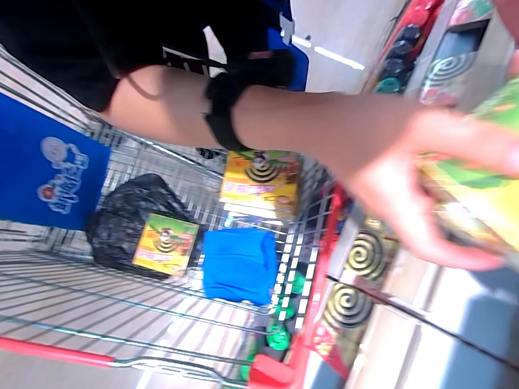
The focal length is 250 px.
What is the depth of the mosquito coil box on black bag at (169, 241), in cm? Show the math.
Edges: (173, 218), (158, 271)
Actual size ≈ 14.9 cm
Size in the image = √((173 − 158)² + (271 − 218)²) = 55 px
Distance = focal length × actual size / size in the image = 250 × 14.9 / 55 = 67.7 cm
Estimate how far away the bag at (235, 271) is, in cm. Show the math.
Edges: (239, 228), (239, 301)
Actual size ≈ 18.4 cm
Size in the image = 301 − 228 = 73 px
Distance = focal length × actual size / size in the image = 250 × 18.4 / 73 = 63.0 cm
